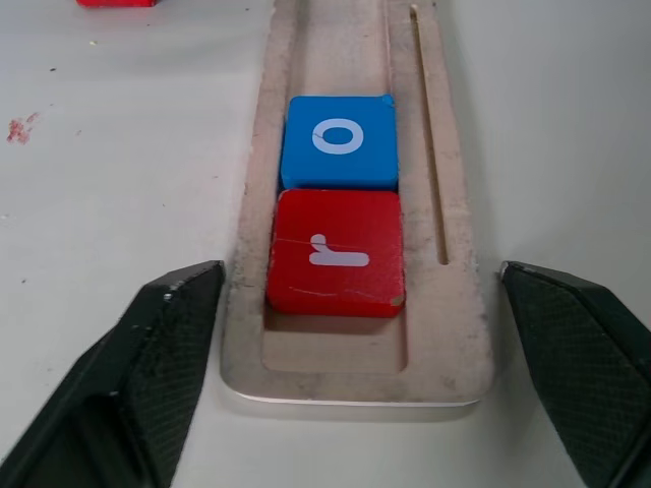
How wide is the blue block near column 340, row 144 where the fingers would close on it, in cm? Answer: 3.0
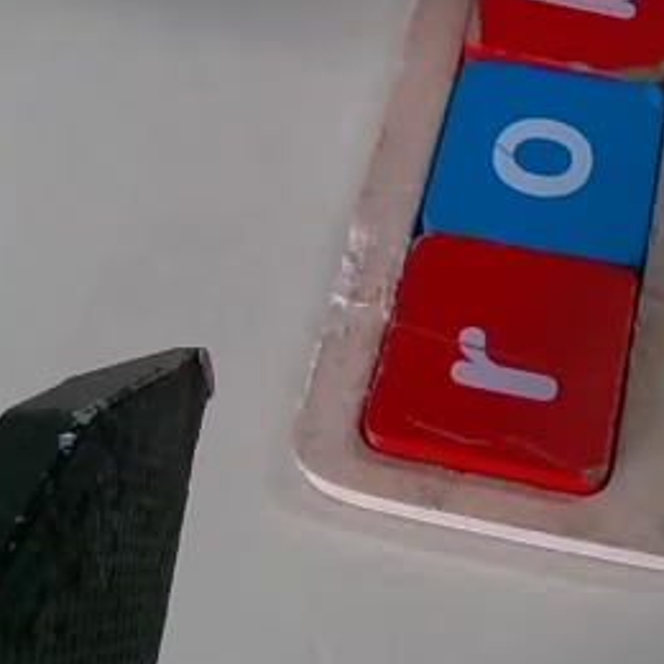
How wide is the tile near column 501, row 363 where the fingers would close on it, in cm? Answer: 3.0
